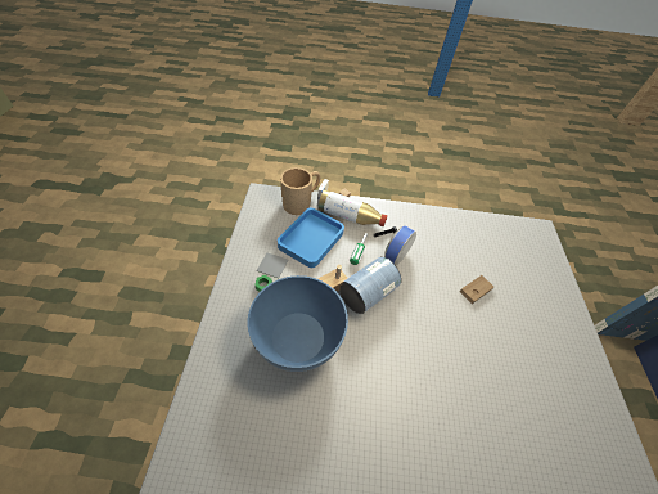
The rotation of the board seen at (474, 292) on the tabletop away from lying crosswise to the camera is 35 deg.
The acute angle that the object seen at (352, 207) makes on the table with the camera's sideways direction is 22 deg.
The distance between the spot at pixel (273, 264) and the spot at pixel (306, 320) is 0.155 metres.
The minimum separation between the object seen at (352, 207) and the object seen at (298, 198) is 0.023 metres.
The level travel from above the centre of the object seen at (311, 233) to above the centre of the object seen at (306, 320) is 0.244 metres.
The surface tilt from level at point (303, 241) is 0 deg.
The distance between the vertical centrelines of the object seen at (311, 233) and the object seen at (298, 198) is 0.117 metres.
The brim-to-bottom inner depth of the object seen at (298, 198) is 0.087 metres.
